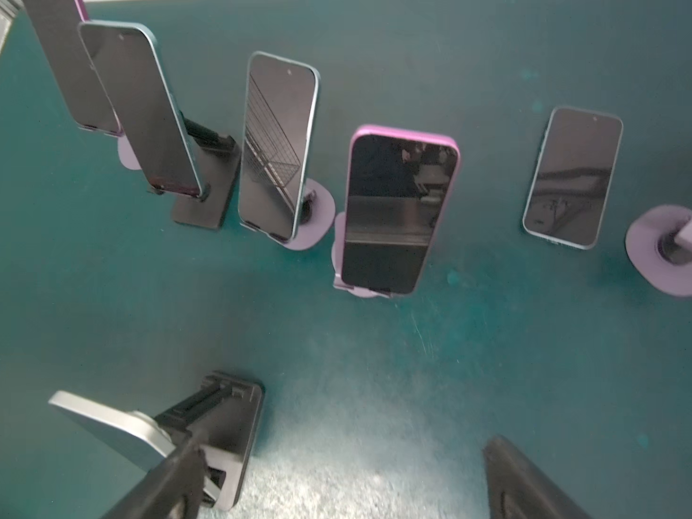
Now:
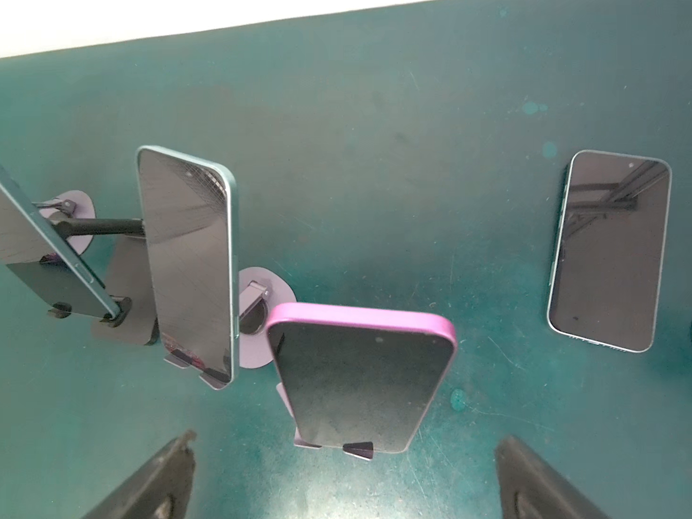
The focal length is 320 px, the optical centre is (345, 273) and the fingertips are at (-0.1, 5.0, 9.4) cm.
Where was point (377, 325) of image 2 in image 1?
[417, 138]
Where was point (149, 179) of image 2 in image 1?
[256, 80]
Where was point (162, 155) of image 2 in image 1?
[272, 58]
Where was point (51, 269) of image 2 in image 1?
[167, 145]
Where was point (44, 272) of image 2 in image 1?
[159, 148]
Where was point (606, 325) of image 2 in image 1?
[564, 227]
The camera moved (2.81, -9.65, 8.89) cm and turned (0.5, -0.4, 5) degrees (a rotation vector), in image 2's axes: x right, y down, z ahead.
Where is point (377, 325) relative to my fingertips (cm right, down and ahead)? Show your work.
Match in image 1: (417, 138)
Lens distortion: small, but non-square pixels can throw off triangulation
Estimated depth ≈ 10.9 cm
Right of the camera = (x − centre x) × depth / focal length = (377 − 345) × 10.9 / 320 = 1.1 cm
Down from the camera = (y − centre y) × depth / focal length = (325 − 273) × 10.9 / 320 = 1.8 cm
From the fingertips = (right, down, depth) − fingertips = (1.1, 1.8, 10.9) − (-0.1, 5.0, 9.4) = (1.2, -3.2, 1.5) cm
Would the fingertips close on that exact spot? no
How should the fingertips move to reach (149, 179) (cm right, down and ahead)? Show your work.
Match in image 1: (256, 80)
Lens distortion: small
With the camera's turn undone = (256, 80) rotated by (-0.5, 0.4, -5) degrees = (243, 92)
Shift in x = 243 − 149 = 94 px
Pixels from centre = 243 − 345 = -102 px
Depth = (focal length × move right − pixels from centre × move ahead) / shift = (320 × 2.81 − (-102) × 8.89) / 94 = (899.2 − (-906.78)) / 94 = 1805.98 / 94 = 19.2 cm
Right of the camera ≈ -11.8 cm
Down from the camera ≈ -5.4 cm
From the fingertips = (right, down, depth) − fingertips = (-11.8, -5.4, 19.2) − (-0.1, 5.0, 9.4) = (-11.7, -10.4, 9.8) cm
Would the fingertips close on that exact spot? no
